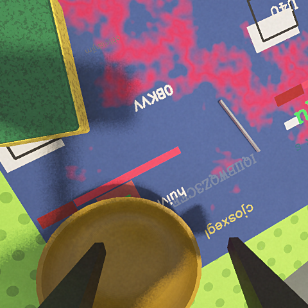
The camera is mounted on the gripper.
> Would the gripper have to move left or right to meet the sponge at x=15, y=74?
Left.
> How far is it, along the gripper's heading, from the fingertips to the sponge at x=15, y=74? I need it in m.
0.031 meters more.
